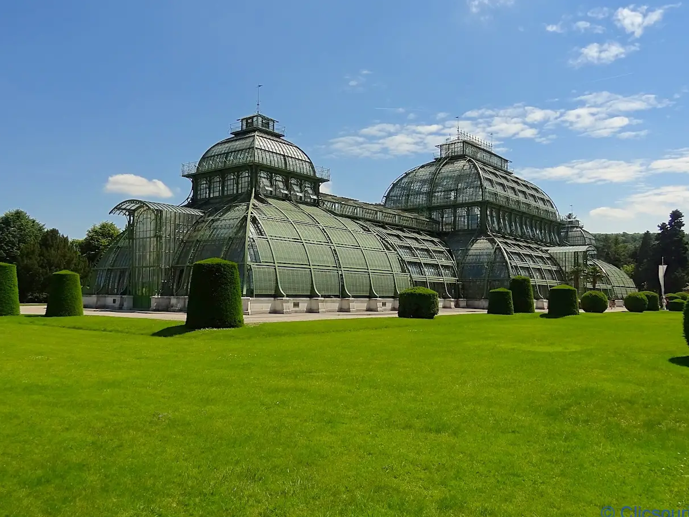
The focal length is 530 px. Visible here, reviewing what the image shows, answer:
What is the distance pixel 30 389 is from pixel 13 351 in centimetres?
812

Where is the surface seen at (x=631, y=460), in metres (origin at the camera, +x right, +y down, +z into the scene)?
(5.04, 3.56, 9.25)

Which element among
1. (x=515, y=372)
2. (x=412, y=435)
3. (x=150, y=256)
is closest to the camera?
(x=412, y=435)

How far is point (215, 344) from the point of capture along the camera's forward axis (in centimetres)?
2405

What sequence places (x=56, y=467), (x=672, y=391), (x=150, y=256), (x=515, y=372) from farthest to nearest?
(x=150, y=256) → (x=515, y=372) → (x=672, y=391) → (x=56, y=467)

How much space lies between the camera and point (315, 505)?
298 inches

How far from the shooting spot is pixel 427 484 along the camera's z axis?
8.19 meters

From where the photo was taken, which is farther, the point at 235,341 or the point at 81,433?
the point at 235,341

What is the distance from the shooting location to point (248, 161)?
58629 millimetres

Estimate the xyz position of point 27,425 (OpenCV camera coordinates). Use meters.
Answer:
(-6.27, 3.32, 10.46)

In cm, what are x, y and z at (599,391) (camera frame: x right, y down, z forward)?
(646, 338, 1336)

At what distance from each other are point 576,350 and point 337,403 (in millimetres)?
12763

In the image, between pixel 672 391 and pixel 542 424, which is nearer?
pixel 542 424

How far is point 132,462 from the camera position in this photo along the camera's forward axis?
8918 millimetres

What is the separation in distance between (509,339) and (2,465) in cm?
2146

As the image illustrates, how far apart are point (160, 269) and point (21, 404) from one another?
139ft

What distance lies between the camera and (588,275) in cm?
7786

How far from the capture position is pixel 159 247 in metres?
53.0

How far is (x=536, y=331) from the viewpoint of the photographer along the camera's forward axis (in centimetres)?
2998

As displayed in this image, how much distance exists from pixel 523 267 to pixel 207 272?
53.9 m

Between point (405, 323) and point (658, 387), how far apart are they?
2287 cm

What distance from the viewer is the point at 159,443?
9.76 metres
